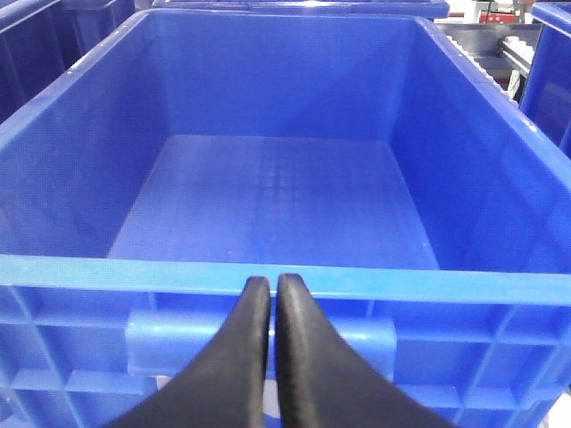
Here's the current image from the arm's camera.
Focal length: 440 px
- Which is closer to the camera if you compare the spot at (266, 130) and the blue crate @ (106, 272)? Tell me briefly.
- That would be the blue crate @ (106, 272).
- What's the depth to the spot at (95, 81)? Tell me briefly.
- Roughly 362 mm from the viewpoint.
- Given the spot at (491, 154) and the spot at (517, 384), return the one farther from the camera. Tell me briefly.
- The spot at (491, 154) is further.
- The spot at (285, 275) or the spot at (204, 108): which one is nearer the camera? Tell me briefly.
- The spot at (285, 275) is nearer the lens.
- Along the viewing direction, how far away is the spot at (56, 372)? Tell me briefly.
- The depth is 206 mm.
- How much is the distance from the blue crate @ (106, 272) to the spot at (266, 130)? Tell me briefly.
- Just about 429 mm.
